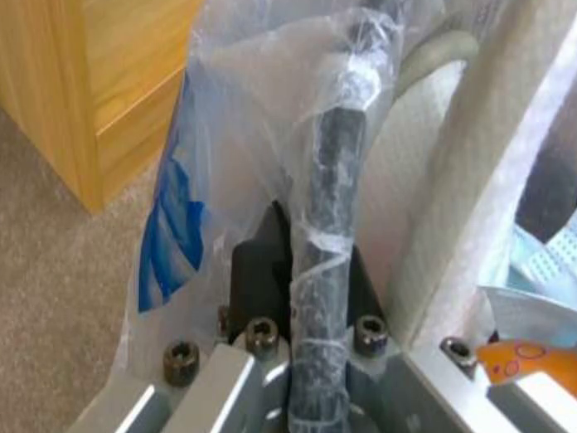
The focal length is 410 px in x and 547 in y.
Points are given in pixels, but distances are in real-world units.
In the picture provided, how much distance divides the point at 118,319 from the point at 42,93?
0.603ft

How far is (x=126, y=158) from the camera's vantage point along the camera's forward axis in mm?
440

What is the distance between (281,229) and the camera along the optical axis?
131mm

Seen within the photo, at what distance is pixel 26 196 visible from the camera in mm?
428

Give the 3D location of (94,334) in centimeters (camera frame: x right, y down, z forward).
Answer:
(-19.6, 8.9, 38.8)

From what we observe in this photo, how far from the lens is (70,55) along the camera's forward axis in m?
0.32

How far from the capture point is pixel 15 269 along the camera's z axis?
0.39 metres

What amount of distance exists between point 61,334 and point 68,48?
207 millimetres

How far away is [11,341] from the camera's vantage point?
362mm

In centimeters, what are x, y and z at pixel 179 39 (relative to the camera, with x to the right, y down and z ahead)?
(-12.9, -15.7, 47.4)

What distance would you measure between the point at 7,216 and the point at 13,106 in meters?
0.10

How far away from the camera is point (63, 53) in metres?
0.32

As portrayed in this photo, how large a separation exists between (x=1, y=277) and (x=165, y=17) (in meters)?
0.29

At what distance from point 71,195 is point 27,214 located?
4.8cm

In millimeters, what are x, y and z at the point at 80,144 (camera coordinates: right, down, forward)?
(-201, -53, 376)

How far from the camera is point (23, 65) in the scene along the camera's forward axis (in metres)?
0.37

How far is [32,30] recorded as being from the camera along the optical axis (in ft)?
1.08

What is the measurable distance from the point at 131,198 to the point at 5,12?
0.18 m
